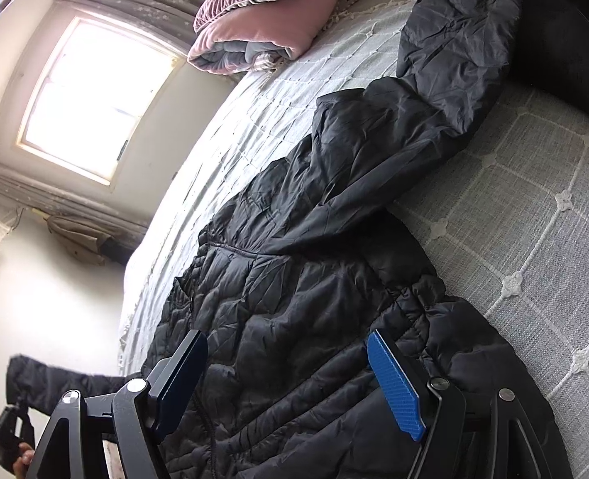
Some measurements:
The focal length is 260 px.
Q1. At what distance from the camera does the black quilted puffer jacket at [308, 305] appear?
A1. Roughly 20.0 cm

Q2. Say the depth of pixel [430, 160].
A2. Roughly 16.6 cm

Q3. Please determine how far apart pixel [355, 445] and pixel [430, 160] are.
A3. Roughly 19.9 cm

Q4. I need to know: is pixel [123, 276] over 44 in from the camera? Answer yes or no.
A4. Yes

